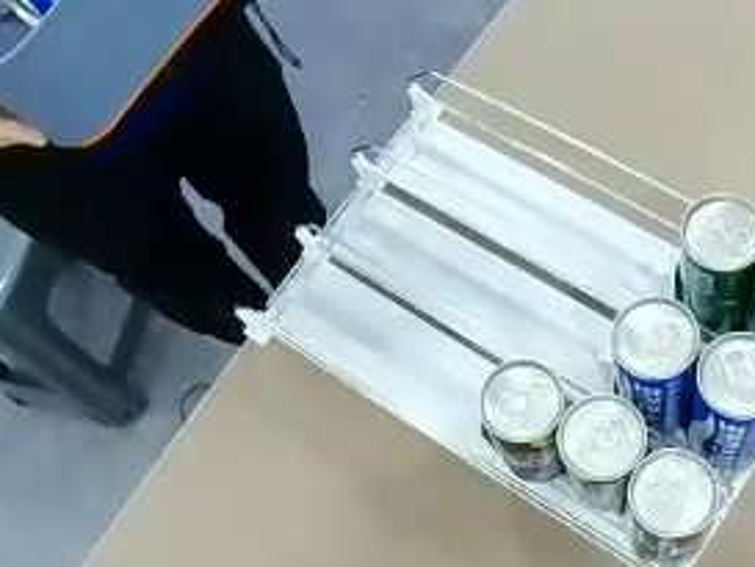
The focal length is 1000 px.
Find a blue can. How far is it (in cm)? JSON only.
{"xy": [654, 338], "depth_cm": 56.1}
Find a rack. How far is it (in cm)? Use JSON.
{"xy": [488, 242], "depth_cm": 75.6}
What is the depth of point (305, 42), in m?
2.022
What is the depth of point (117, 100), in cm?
56.6
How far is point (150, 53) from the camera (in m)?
0.568
